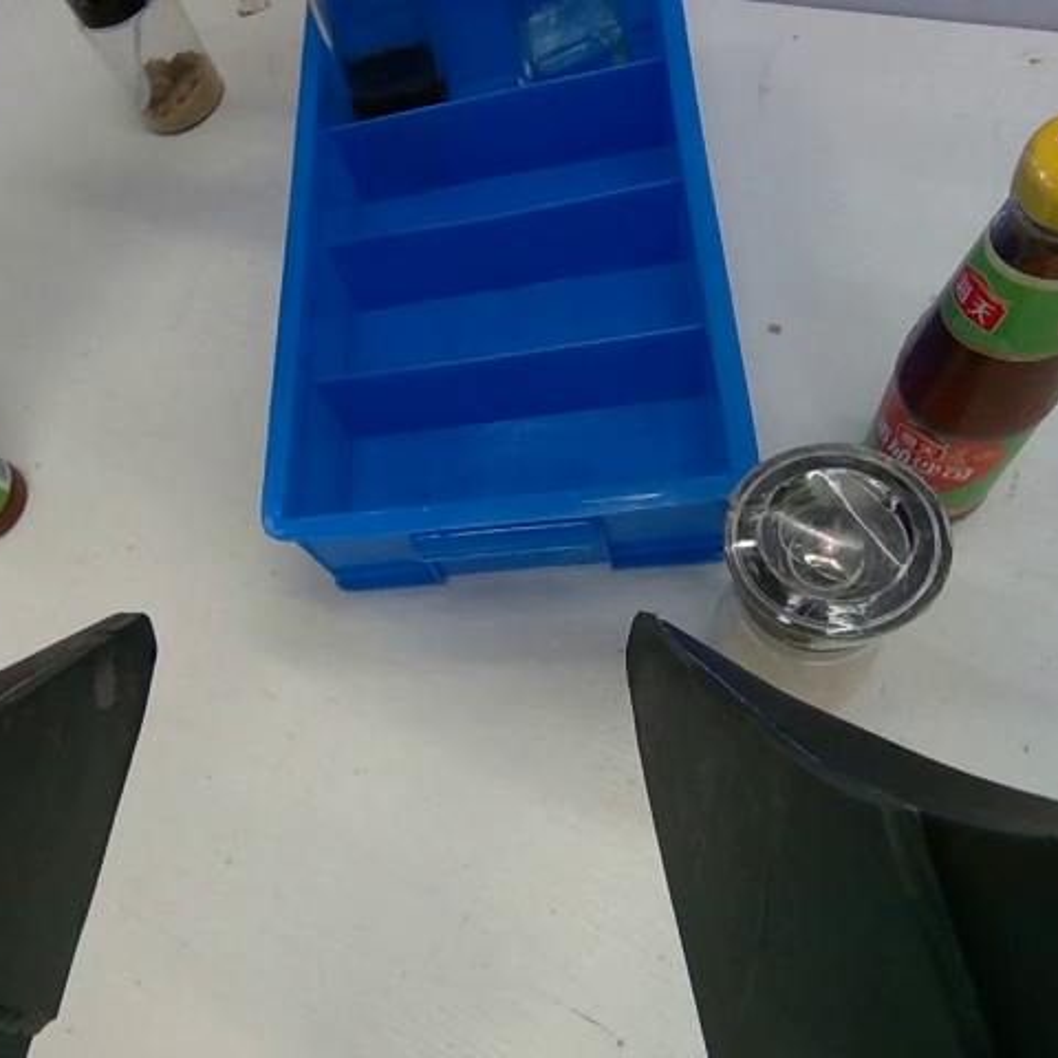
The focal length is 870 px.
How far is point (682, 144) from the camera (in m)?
0.380
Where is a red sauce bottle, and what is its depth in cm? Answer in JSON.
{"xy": [997, 309], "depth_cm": 25.5}
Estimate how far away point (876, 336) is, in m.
0.414
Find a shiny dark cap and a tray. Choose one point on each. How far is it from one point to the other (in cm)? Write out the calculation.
Shiny dark cap: pixel (836, 541), depth ≈ 25.2 cm
Tray: pixel (490, 527), depth ≈ 35.0 cm
Difference across the image ≈ 9.4 cm
Depth difference = 35.0 - 25.2 = 9.8 cm
Distance = sqrt(difference across the image^2 + depth difference^2) = sqrt(9.4^2 + 9.8^2) = 13.6 cm
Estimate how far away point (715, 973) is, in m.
0.107
